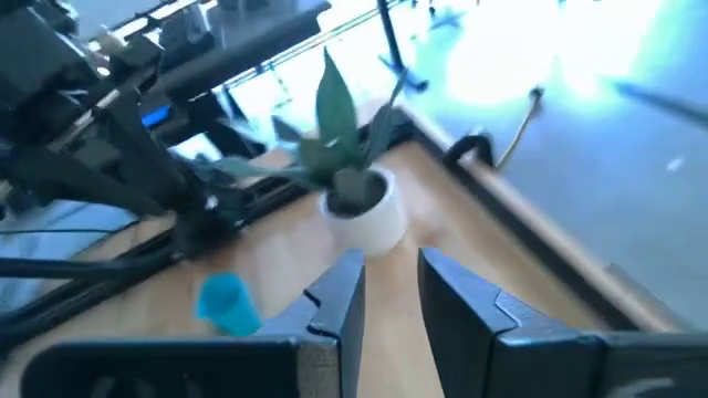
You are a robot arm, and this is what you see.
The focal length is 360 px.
**Would the green plant seen at x=364, y=206 remain out ahead of the end effector after it moves 20 inches forward?
1) Yes
2) No**
2

